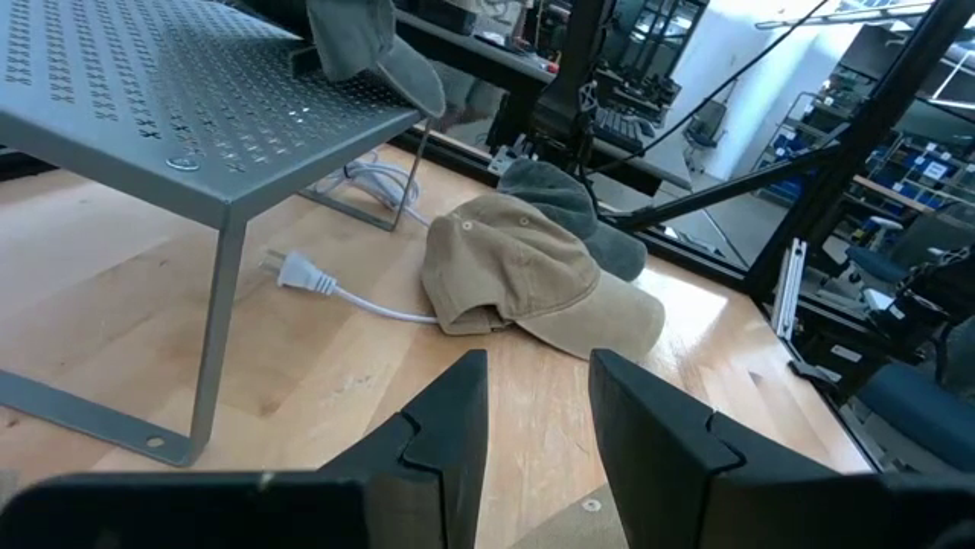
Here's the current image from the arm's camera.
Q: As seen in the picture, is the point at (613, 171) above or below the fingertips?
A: above
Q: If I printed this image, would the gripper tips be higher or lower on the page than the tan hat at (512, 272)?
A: lower
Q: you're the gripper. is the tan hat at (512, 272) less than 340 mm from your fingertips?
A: yes
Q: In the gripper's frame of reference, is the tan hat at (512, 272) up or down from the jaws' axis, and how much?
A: down: 69 mm
